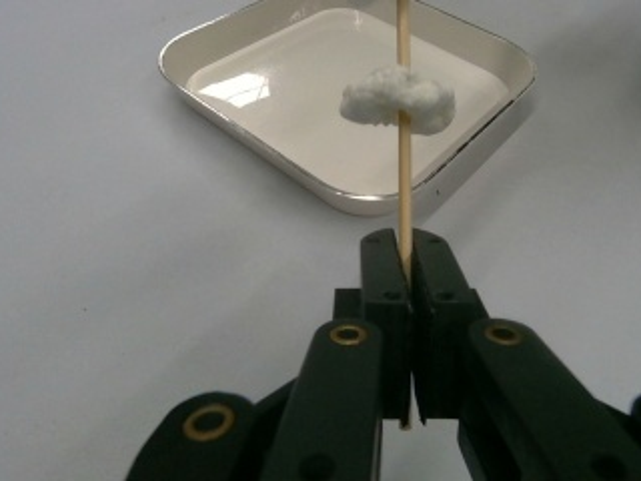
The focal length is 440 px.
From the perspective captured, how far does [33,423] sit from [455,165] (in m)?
0.170

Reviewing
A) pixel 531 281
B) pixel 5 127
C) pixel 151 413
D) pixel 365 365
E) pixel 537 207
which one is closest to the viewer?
pixel 365 365

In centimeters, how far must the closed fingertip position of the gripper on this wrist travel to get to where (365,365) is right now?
5.4

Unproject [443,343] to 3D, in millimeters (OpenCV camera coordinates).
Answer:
(20, 17, 70)

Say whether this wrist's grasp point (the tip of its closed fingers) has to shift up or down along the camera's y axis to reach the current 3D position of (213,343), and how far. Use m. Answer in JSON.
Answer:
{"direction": "down", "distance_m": 0.027}

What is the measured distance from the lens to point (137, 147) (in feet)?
0.665

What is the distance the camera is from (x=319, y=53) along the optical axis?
24.8cm

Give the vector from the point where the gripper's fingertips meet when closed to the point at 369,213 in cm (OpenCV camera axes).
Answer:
(0.1, -1.8, 6.2)

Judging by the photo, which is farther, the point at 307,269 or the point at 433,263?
the point at 307,269

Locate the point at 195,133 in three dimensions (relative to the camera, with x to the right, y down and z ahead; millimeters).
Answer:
(-58, -50, 209)

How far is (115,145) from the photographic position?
0.204 meters

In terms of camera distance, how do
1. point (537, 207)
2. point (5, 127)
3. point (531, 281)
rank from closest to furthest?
point (531, 281)
point (537, 207)
point (5, 127)

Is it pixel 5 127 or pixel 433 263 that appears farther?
pixel 5 127

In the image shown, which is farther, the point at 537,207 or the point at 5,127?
the point at 5,127

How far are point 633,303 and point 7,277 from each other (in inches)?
9.05

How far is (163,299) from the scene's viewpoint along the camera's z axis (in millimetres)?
157

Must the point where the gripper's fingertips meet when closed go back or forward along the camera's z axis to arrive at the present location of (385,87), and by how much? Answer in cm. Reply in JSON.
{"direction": "back", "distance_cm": 3.7}

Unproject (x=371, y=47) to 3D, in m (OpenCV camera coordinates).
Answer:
(0.030, -0.113, 0.253)

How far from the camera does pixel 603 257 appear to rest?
0.168 m

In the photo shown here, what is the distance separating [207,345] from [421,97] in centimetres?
10.8

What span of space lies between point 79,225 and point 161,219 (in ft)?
0.101

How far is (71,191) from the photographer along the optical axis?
18.6 cm

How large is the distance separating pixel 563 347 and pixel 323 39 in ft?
0.687

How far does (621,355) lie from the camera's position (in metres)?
0.143

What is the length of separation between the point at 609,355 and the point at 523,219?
0.063 metres

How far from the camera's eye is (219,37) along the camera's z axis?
23.6cm

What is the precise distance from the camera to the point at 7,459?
5.00 inches
